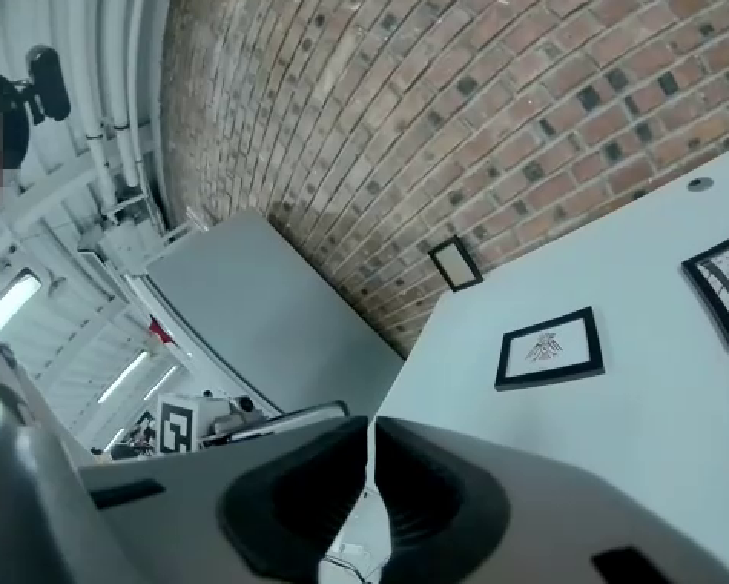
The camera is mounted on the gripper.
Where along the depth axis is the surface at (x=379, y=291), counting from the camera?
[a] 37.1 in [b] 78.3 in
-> a
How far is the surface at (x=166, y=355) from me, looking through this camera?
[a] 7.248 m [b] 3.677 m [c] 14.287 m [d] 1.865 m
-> b
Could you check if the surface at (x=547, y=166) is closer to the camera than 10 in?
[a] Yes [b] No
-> b
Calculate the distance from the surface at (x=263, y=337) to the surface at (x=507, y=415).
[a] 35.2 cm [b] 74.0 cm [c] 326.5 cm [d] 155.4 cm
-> b
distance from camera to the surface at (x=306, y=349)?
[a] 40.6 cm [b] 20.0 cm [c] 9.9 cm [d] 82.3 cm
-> d
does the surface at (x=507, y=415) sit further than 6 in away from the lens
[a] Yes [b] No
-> a
